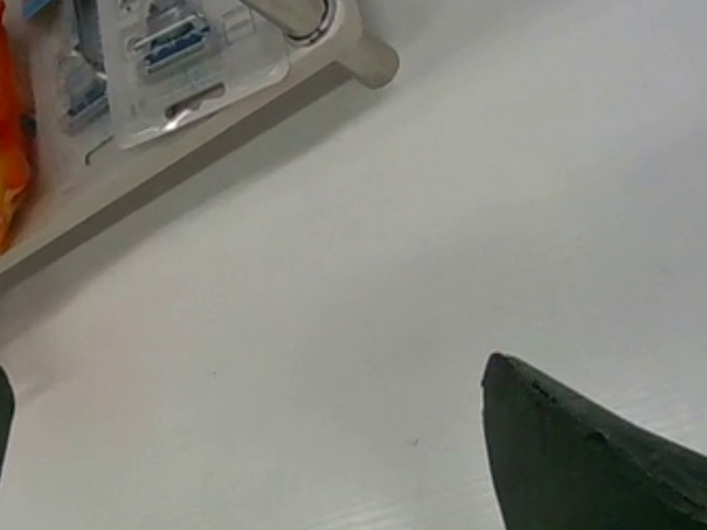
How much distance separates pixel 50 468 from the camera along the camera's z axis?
0.529 meters

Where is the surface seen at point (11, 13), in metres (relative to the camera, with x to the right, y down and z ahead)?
(-0.229, -0.169, 0.532)

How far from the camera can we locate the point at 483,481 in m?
0.369

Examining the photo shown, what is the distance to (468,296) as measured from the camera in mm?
391

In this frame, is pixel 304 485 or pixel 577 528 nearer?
pixel 577 528

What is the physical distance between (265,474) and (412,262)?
0.137 meters

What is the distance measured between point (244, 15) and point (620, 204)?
7.86 inches

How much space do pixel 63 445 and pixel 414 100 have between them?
1.041 ft

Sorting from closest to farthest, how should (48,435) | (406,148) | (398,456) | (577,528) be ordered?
(577,528) < (398,456) < (406,148) < (48,435)

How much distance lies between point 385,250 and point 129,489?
0.217 m

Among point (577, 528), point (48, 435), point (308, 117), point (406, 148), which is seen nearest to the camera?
point (577, 528)

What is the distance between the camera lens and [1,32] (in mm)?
502

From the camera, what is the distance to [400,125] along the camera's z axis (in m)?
0.434

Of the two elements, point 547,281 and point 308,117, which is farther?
point 308,117

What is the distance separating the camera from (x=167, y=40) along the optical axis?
41.5 centimetres

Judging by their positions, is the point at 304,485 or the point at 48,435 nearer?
the point at 304,485

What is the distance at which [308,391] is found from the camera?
429 millimetres

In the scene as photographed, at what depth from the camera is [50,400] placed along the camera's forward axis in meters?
0.543

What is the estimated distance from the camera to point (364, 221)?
1.419ft

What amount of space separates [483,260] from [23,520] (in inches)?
14.25

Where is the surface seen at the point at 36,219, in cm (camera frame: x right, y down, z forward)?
(-19.1, -2.8, 48.1)

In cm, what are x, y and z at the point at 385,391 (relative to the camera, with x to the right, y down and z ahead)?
(1.5, 6.2, 40.5)

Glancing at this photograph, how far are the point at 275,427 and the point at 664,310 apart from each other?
0.202 m
